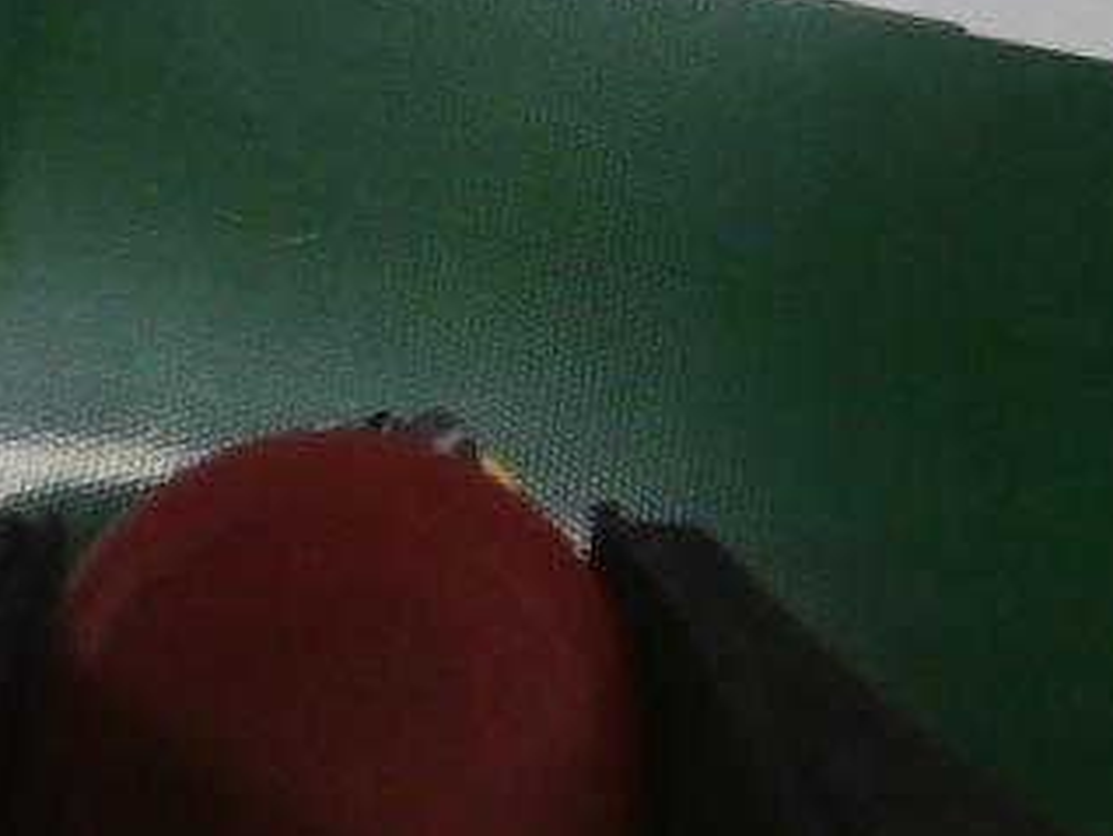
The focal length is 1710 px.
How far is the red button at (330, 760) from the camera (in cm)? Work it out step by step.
Real size ~ 3.8 cm
Edges: (29, 760), (631, 760)
Apparent size = 631 - 29 = 602 px
Depth = focal length * real size / apparent size = 1710 * 3.8 / 602 = 10.8 cm
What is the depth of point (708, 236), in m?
0.188
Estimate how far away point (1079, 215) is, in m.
0.191
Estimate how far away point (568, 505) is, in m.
0.182
